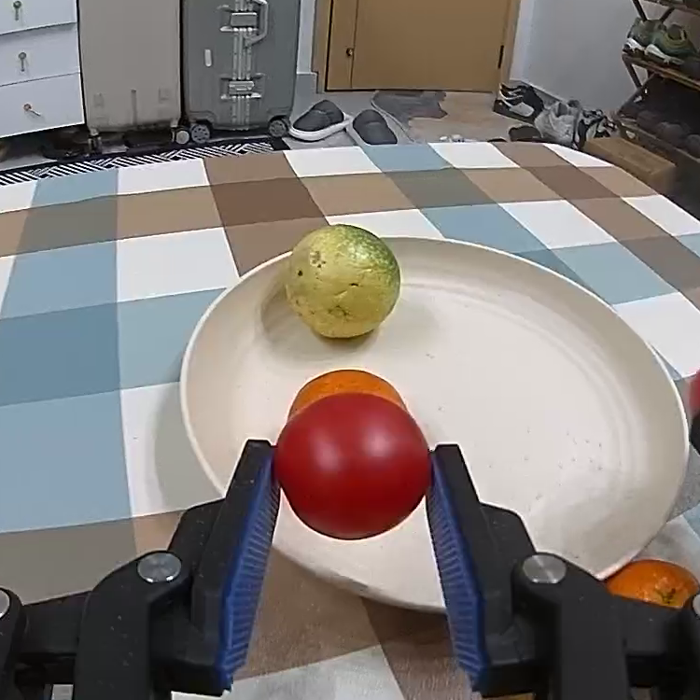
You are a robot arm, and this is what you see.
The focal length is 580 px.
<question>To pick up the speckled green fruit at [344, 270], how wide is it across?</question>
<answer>~4.8cm</answer>
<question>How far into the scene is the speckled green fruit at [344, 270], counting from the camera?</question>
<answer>~23.2cm</answer>
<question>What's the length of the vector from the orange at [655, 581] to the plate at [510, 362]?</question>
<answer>~13.3cm</answer>
